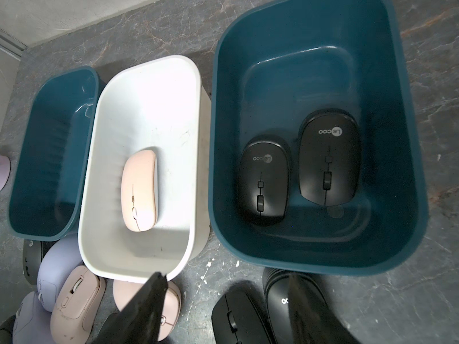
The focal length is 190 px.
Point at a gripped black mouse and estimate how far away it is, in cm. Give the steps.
Position in the image: (237, 323)
Edges: (211, 317), (259, 317)
Size in pixels = 259 − 211 = 48 px
Actual size ≈ 5.4 cm
Depth = focal length × actual size ÷ size in pixels = 190 × 5.4 ÷ 48 = 21.4 cm
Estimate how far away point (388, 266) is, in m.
0.13
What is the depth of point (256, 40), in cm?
23.3
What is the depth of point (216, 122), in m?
0.20
